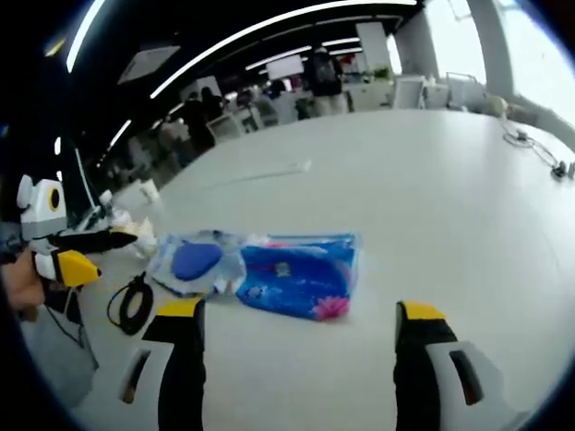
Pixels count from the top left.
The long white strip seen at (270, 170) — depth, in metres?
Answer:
roughly 0.49m
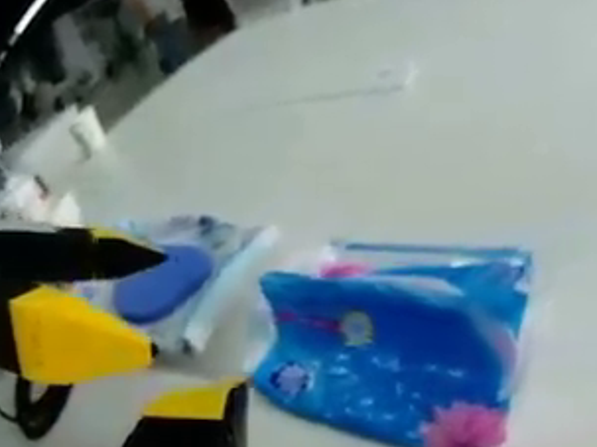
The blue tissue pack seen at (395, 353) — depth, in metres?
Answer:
roughly 0.18m
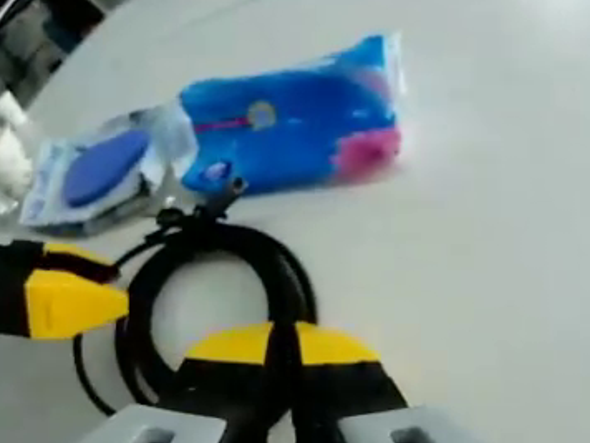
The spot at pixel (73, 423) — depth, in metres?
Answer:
roughly 0.15m
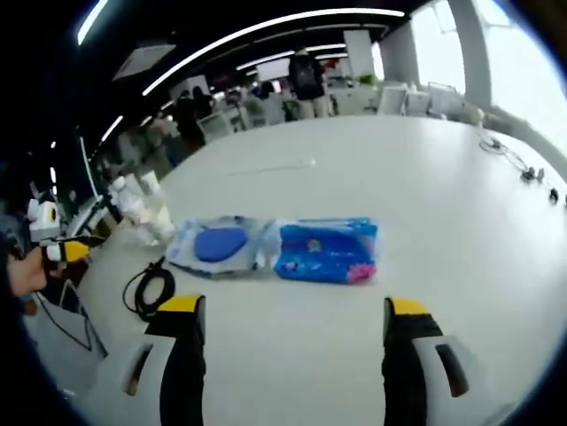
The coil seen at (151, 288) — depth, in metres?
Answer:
roughly 0.25m
